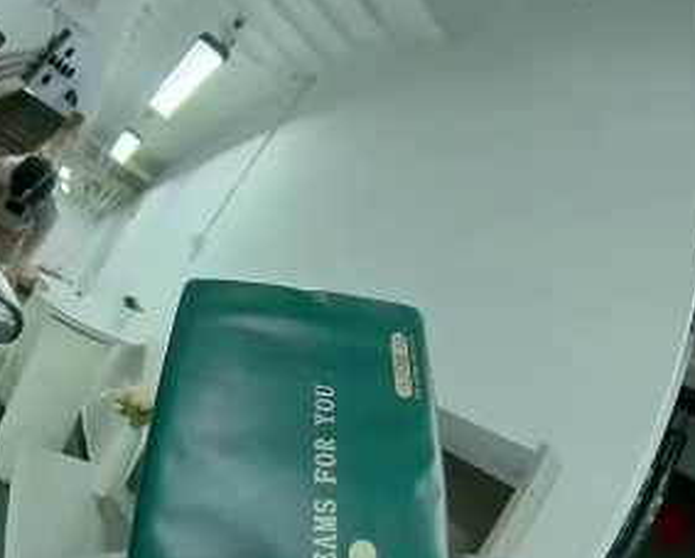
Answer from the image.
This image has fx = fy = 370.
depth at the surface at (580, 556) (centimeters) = 37.2
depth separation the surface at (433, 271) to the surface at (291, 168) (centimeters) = 91.7
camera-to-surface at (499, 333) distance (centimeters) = 65.9
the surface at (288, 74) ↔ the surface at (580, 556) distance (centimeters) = 289.0
